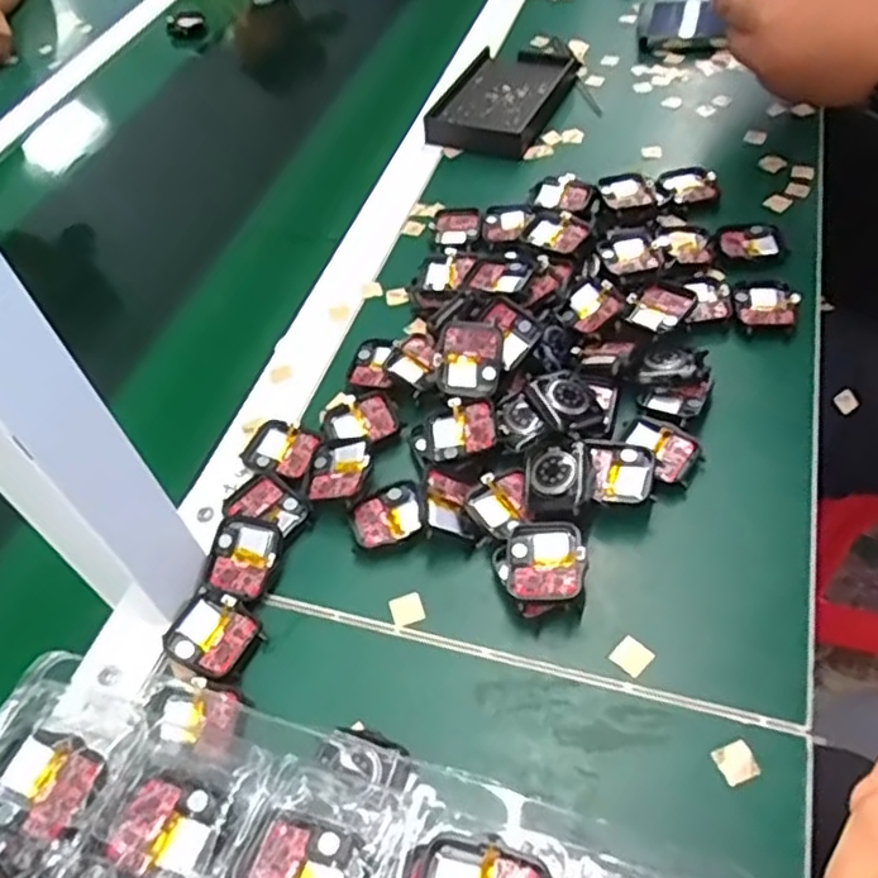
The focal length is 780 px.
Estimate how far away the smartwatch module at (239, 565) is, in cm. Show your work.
Edges: (262, 521), (235, 598)
Physical span: about 4.4 cm
Span in pixels = sqrt((262 - 235)^2 + (598 - 521)^2) = 82 px
Depth = focal length * physical span / span in pixels = 780 * 4.4 / 82 = 41.9 cm
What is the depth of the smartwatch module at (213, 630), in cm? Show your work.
Edges: (234, 598), (186, 668)
Physical span: about 4.3 cm
Span in pixels = sqrt((234 - 186)^2 + (668 - 598)^2) = 85 px
Depth = focal length * physical span / span in pixels = 780 * 4.3 / 85 = 39.5 cm
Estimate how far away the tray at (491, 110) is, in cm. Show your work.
Edges: (425, 142), (576, 61)
Physical span: about 15.3 cm
Span in pixels = sqrt((576 - 425)^2 + (142 - 61)^2) = 171 px
Depth = focal length * physical span / span in pixels = 780 * 15.3 / 171 = 69.8 cm
